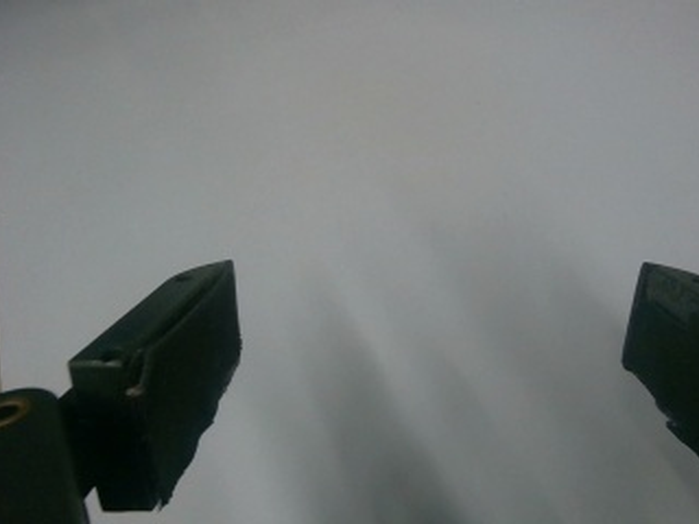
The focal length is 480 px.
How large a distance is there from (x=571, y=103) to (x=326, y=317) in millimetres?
145

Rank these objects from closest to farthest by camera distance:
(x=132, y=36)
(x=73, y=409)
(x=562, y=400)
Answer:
(x=73, y=409) < (x=562, y=400) < (x=132, y=36)

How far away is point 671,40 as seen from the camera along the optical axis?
8.61 inches

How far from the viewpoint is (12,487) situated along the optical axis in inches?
2.04

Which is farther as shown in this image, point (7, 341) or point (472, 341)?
point (7, 341)

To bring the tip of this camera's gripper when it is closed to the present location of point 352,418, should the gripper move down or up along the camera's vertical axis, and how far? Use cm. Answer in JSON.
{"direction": "down", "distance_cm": 4.2}

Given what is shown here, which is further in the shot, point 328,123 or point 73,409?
point 328,123

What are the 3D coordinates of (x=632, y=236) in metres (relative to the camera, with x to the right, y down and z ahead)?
(0.102, -0.009, 0.164)

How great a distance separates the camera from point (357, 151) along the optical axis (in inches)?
8.16

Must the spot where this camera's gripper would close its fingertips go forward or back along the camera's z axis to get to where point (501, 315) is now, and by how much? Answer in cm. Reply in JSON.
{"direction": "forward", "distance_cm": 4.5}

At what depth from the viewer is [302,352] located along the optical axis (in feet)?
0.53

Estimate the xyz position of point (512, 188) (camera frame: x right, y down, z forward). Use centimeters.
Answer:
(6.5, -2.9, 18.4)

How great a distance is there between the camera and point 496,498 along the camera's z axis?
12.8 cm

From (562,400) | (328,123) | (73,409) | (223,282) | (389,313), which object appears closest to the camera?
(73,409)

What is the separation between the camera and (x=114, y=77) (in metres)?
0.27

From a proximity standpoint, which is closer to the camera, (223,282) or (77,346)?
(223,282)

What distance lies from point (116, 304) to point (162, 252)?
0.085ft

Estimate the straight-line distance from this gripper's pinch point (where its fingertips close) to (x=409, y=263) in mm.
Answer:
62

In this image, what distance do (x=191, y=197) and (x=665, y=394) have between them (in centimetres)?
18.6

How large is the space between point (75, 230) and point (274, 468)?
0.448 ft

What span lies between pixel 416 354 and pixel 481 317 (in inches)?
1.01

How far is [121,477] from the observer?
68 mm

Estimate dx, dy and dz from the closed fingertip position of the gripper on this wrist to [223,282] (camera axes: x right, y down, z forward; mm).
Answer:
(-40, -3, -23)

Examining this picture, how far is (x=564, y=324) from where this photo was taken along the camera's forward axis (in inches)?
5.95

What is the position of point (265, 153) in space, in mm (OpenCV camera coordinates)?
(-37, -48, 215)

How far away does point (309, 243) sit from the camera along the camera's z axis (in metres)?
0.18

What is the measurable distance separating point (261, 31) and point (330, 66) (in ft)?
0.18
